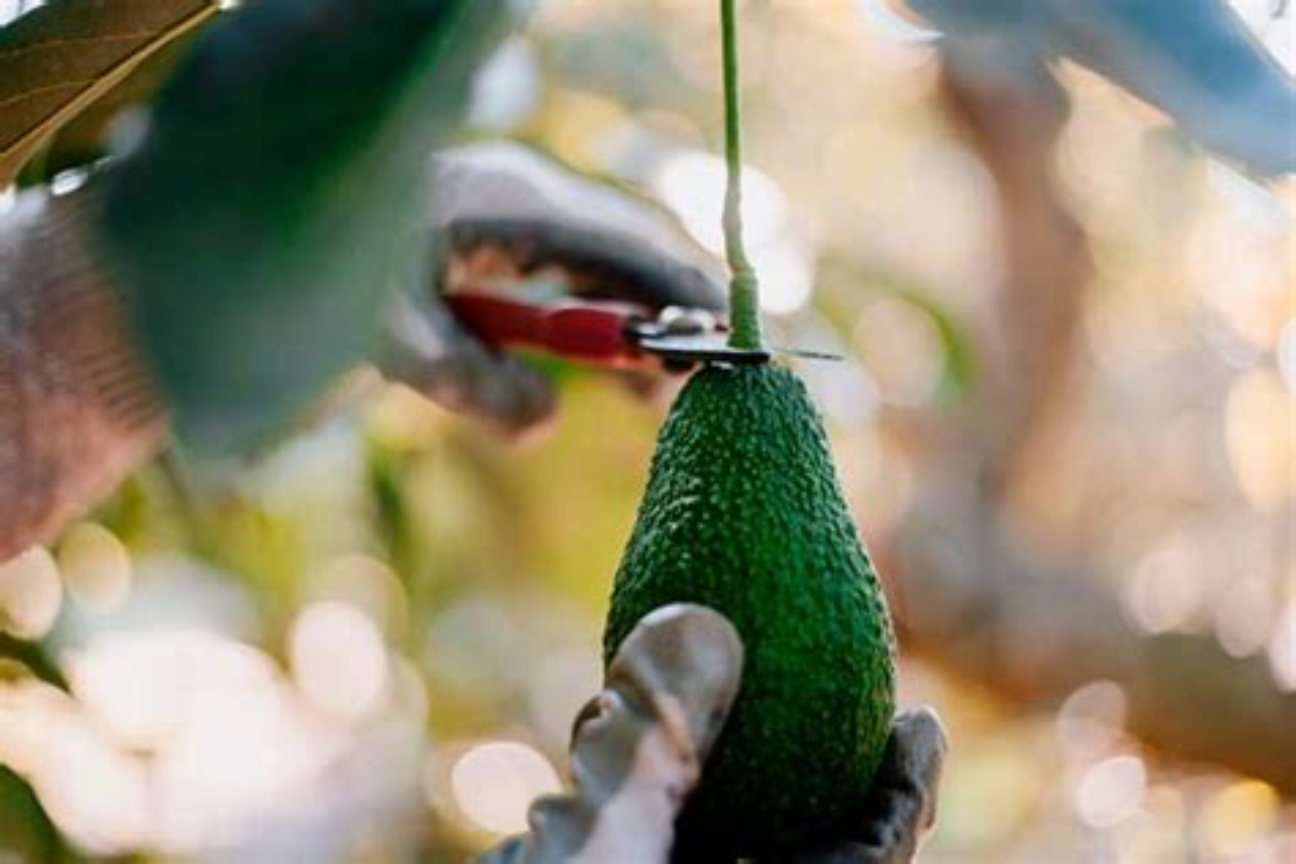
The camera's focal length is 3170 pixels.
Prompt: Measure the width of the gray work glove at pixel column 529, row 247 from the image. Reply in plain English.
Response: Approximately 10.0cm.

